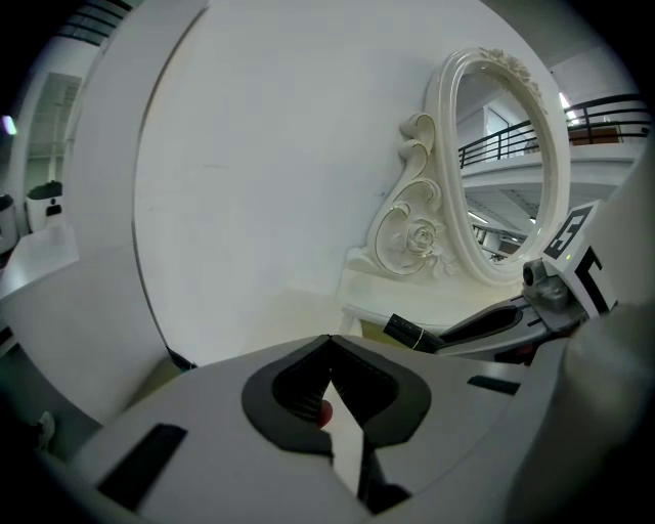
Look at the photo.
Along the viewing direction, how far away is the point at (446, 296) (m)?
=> 0.284
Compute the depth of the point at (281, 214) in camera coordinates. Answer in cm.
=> 30.6
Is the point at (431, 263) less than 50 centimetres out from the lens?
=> yes
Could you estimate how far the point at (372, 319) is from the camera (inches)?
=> 7.0
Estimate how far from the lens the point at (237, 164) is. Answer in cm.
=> 27.5
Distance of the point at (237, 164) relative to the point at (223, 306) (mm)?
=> 376
